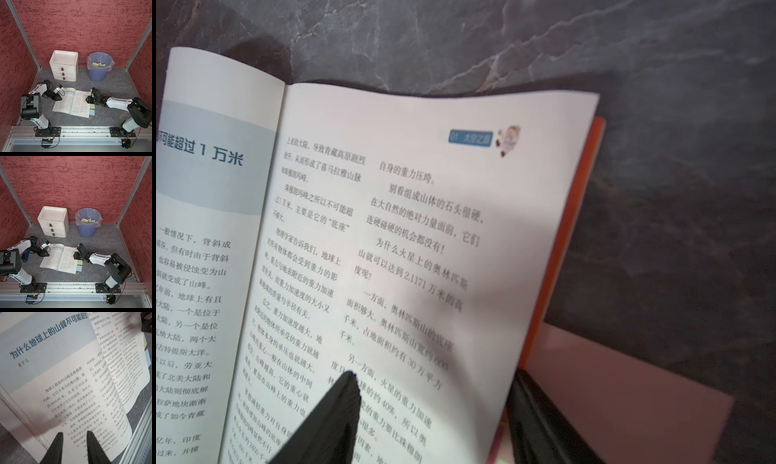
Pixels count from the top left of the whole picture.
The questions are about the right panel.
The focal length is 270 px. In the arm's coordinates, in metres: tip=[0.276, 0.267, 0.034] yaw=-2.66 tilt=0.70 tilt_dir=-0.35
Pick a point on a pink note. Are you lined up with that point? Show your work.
Pink note: at (624, 397)
Spot straight below the gripper: (454, 365)
Error right in the picture ~ 0.059 m
Error up in the picture ~ 0.000 m
Picture right, in the arm's axes = (cos(yaw), sin(yaw)) = (cos(-2.66), sin(-2.66)) = (-0.886, -0.463)
Picture up, in the arm's axes = (-sin(yaw), cos(yaw)) = (0.463, -0.886)
Move = error right * picture right + error up * picture up = 0.059 * (-0.886, -0.463) + 0.000 * (0.463, -0.886) = (-0.052, -0.027) m
Target = tip + move = (0.276, 0.267) + (-0.052, -0.027) = (0.224, 0.240) m
Length of the move = sqrt((-0.052)**2 + (-0.027)**2) = 0.059 m
Lined up (within 0.02 m)? 0.059 >= 0.02, so no
